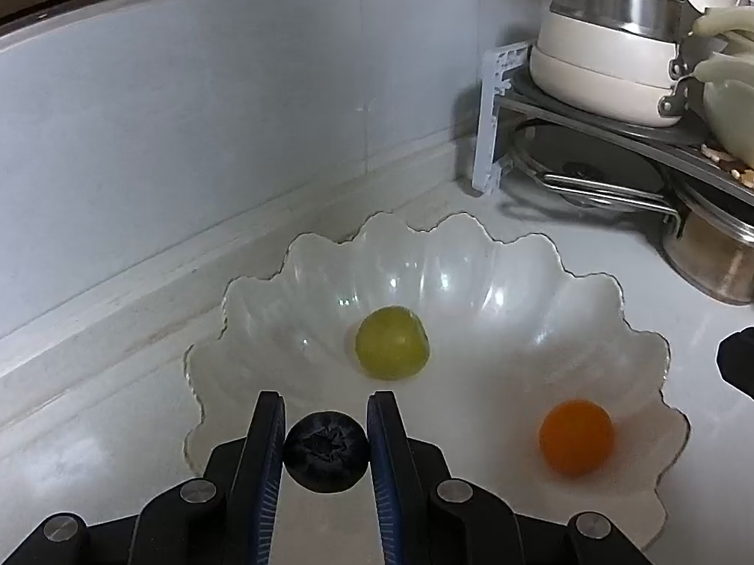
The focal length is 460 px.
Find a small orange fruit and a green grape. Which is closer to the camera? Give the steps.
Small orange fruit: at (575, 436), depth ≈ 21.7 cm
Green grape: at (392, 343), depth ≈ 27.8 cm
Depths: 21.7 < 27.8
Closer: small orange fruit
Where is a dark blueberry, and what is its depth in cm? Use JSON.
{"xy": [327, 451], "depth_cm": 11.1}
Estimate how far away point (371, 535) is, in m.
0.219
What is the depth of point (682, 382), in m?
0.277
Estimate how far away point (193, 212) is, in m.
0.340
